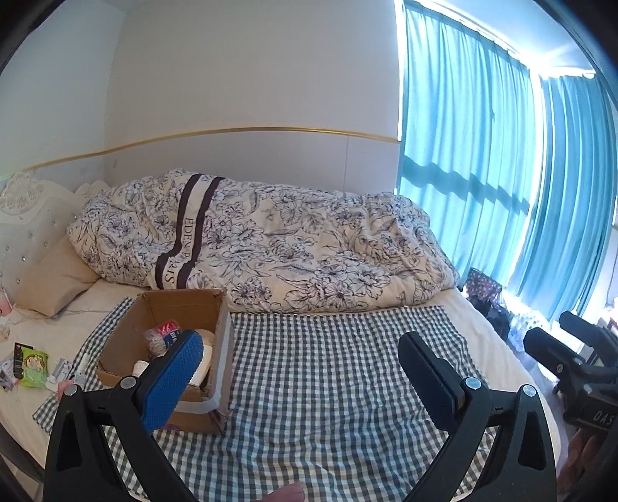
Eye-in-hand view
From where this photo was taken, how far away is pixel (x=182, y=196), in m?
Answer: 0.868 m.
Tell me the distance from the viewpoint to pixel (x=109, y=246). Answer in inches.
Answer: 26.9 in.
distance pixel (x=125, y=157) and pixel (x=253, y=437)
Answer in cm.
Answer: 177.6 cm.
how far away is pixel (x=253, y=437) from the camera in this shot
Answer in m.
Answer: 0.336 m.
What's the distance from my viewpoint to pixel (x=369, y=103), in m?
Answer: 1.128 m.
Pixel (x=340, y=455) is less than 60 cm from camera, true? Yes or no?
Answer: Yes.
